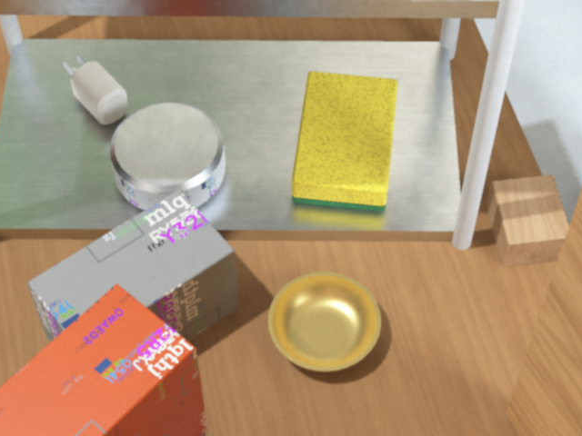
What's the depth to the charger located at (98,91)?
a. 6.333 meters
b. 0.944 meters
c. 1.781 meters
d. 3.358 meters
b.
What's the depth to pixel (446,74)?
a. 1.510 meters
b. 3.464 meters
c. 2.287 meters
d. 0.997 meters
d.
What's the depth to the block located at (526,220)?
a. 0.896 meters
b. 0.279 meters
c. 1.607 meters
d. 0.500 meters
a.
